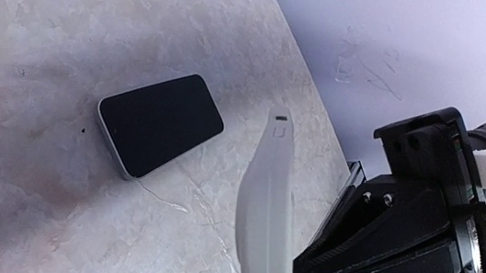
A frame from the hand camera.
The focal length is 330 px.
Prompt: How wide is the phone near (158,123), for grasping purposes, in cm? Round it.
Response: I'd say 7 centimeters.

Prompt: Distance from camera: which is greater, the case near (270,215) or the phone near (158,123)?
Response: I'd go with the phone.

